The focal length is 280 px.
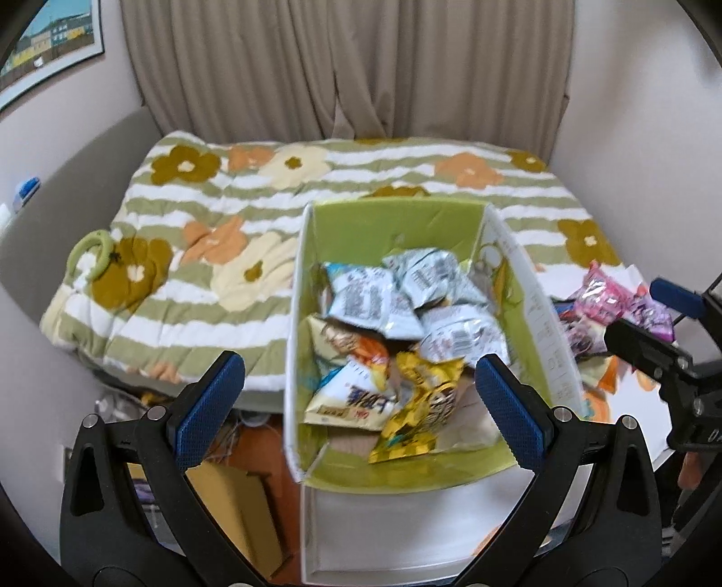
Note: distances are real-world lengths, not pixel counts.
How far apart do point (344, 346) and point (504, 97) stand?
1441 millimetres

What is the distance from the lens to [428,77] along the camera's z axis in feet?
3.18

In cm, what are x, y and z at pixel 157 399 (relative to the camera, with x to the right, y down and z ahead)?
(-71.9, 42.8, 71.5)

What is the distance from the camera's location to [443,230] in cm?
37.1

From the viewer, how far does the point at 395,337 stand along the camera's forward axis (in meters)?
0.29

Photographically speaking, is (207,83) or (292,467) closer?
(292,467)

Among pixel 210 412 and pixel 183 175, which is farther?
pixel 183 175

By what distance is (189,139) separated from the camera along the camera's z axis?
932 mm

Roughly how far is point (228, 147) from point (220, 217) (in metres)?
0.46

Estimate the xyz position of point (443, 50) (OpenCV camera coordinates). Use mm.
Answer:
(356, -983, 861)

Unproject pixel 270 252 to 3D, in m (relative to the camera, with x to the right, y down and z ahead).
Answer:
(-0.243, -0.070, 0.709)

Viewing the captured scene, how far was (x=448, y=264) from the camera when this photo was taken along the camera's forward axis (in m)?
0.32

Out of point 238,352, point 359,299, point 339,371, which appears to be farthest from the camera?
point 238,352

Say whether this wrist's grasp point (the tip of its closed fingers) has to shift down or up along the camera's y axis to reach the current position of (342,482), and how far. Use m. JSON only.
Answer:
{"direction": "down", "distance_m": 0.111}

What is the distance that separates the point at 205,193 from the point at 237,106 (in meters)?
0.55

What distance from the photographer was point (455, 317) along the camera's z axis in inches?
11.71

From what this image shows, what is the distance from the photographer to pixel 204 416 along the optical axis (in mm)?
73

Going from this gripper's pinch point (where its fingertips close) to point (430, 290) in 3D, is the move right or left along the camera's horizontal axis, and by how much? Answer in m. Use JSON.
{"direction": "right", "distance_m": 0.078}

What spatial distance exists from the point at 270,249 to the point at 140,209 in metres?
0.52

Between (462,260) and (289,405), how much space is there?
1.075ft

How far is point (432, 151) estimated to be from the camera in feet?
3.46

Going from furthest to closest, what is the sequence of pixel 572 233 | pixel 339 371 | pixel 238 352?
pixel 572 233 > pixel 238 352 > pixel 339 371

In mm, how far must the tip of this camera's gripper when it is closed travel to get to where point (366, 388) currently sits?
114

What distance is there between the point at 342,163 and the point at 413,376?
949 mm

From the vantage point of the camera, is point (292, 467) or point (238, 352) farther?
point (238, 352)

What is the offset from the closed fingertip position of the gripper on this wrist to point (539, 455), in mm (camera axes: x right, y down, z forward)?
(52, 17, -75)

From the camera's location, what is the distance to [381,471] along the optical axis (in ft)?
0.65
